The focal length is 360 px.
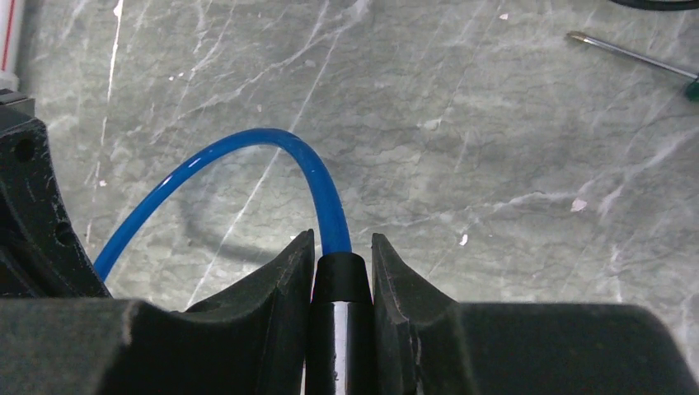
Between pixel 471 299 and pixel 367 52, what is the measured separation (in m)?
0.194

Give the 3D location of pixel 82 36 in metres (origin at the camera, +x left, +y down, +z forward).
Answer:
(0.264, -0.154, 0.342)

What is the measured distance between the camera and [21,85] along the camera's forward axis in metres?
0.364

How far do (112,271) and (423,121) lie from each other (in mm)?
314

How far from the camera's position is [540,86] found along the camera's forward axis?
0.234m

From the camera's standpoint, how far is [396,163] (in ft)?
0.855

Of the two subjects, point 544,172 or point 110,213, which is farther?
point 110,213

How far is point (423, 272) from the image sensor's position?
256 millimetres

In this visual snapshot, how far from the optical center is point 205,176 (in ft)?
1.001

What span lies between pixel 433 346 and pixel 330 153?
0.239 m

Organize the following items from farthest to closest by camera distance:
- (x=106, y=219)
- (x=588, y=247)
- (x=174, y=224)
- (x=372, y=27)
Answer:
(x=106, y=219) → (x=174, y=224) → (x=372, y=27) → (x=588, y=247)

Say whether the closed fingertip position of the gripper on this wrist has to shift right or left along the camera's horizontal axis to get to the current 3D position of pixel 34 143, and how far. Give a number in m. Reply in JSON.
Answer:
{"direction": "left", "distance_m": 0.099}

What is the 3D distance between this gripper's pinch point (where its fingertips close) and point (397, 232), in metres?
0.118

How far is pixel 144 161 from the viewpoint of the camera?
32.3 centimetres

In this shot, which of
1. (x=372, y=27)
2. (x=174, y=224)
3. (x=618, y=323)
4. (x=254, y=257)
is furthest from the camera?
(x=174, y=224)

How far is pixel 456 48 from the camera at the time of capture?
24.8cm

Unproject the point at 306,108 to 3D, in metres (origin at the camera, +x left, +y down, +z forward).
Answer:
(0.039, -0.068, 0.279)

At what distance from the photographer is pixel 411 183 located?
25.8 cm

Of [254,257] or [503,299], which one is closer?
[503,299]

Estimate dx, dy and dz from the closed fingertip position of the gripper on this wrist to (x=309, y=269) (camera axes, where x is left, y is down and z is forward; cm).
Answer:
(1.0, 0.6, -2.8)

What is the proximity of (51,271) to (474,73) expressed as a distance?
0.817ft

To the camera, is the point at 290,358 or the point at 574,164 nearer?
the point at 290,358

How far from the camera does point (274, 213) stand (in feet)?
0.944

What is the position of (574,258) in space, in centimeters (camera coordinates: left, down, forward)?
(-14.1, 4.1, 23.0)

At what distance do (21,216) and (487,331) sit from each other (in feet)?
0.469

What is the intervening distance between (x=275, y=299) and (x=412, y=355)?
39mm

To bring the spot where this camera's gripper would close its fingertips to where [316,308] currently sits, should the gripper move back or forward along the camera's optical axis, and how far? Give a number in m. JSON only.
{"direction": "back", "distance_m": 0.033}
